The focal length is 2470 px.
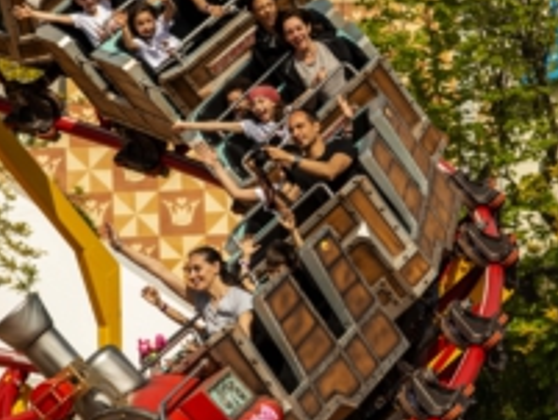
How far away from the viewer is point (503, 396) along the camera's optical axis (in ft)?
90.3

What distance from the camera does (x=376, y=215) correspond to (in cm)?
1387

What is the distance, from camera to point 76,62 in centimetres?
1490

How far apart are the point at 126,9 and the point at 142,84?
523 millimetres

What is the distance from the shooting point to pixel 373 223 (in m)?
13.8

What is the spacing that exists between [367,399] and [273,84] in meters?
2.31

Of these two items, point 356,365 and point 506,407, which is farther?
point 506,407

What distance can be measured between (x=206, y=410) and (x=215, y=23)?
12.2 ft

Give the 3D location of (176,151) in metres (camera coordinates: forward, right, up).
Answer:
(17.20, -0.71, 0.41)

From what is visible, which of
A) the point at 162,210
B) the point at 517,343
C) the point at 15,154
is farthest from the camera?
the point at 162,210

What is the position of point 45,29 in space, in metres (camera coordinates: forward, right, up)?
(14.82, -1.40, 1.08)

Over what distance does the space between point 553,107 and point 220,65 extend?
41.3 feet

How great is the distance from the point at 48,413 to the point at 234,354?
1114mm

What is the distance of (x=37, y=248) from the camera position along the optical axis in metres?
26.2

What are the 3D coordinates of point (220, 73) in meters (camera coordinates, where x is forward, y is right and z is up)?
(15.13, -0.36, 0.83)

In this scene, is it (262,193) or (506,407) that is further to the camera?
(506,407)

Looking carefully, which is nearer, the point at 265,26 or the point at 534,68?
the point at 265,26

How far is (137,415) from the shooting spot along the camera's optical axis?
11.9 meters

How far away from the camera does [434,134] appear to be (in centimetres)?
1579

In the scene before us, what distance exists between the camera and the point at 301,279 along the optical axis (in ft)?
44.0

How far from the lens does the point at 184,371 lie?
12.6 m

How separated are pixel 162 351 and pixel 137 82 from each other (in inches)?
88.3

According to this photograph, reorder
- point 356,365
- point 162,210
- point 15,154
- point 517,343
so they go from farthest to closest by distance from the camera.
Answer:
1. point 162,210
2. point 517,343
3. point 15,154
4. point 356,365
